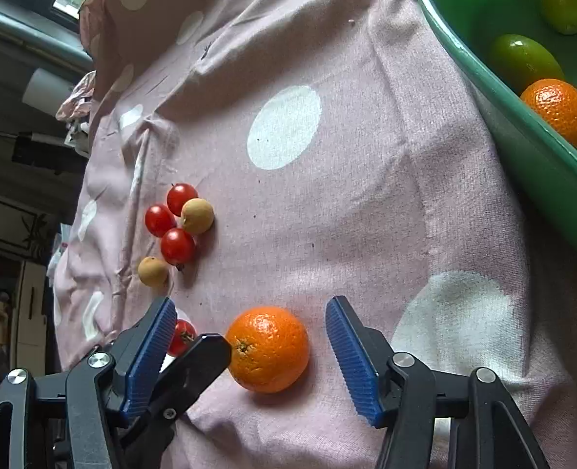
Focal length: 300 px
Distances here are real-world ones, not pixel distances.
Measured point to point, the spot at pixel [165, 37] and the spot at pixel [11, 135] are 1088 mm apart.
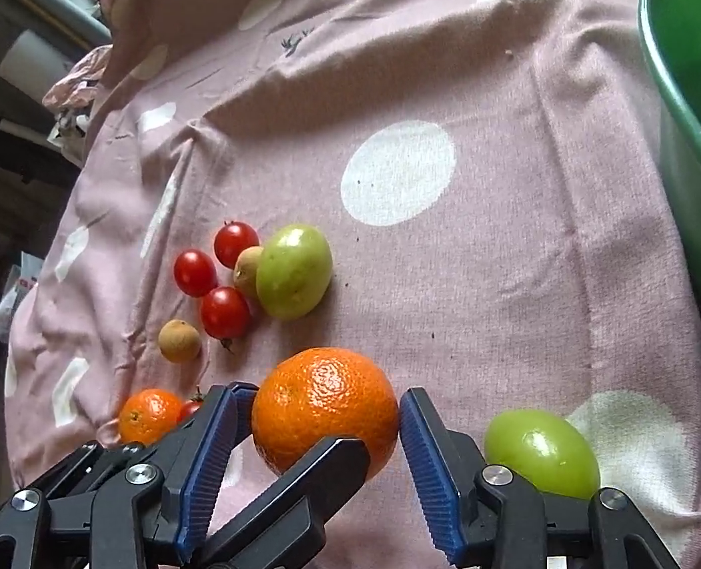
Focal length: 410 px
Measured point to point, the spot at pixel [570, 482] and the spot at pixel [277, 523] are 80 mm apart.
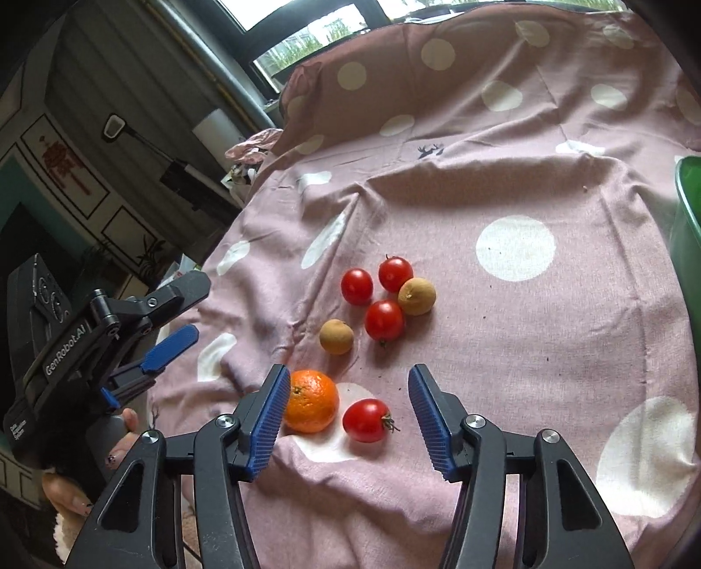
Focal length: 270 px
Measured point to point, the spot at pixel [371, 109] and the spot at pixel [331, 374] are 490 mm apart.
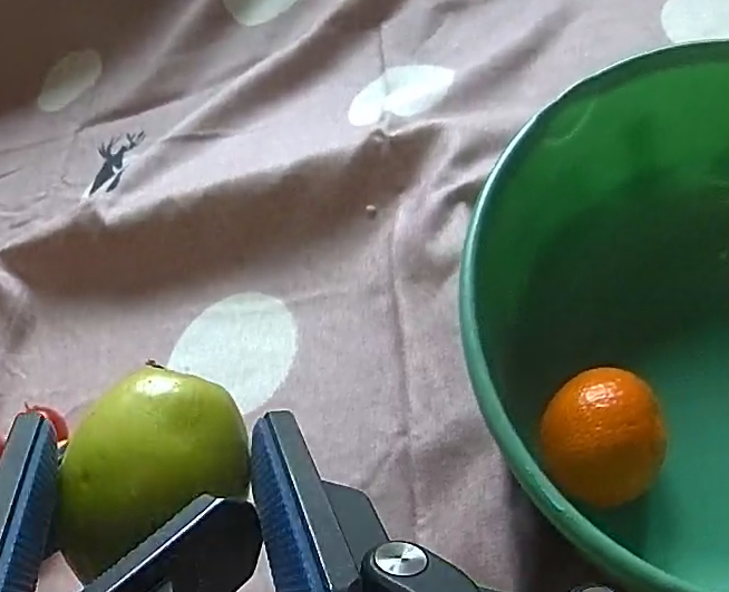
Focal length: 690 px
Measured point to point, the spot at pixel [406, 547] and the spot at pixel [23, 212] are 434 mm apart.
